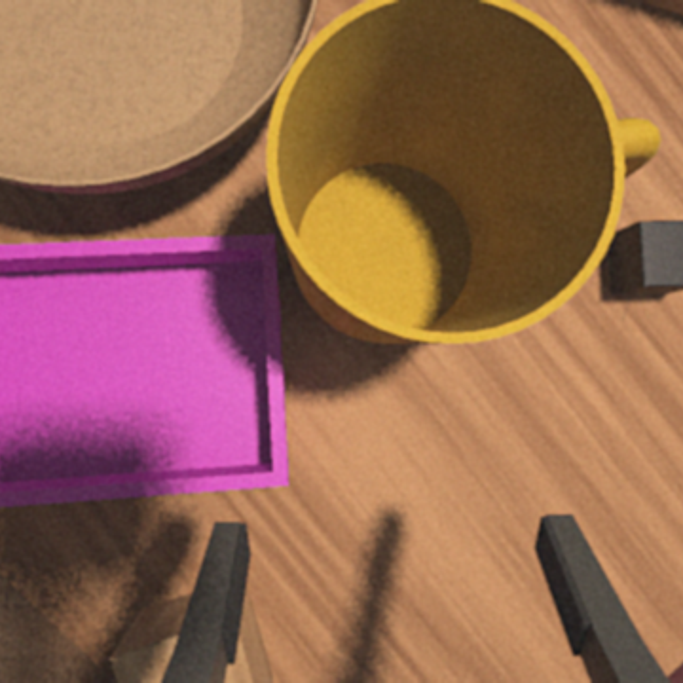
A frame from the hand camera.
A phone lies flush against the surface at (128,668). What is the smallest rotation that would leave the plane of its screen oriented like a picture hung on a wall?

90 deg.

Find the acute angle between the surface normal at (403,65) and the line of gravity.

87 deg.

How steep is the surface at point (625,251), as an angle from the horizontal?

90 deg.

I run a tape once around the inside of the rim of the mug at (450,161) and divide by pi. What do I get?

72 mm.

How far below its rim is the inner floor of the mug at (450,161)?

85 mm.

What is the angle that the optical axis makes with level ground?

84 deg.

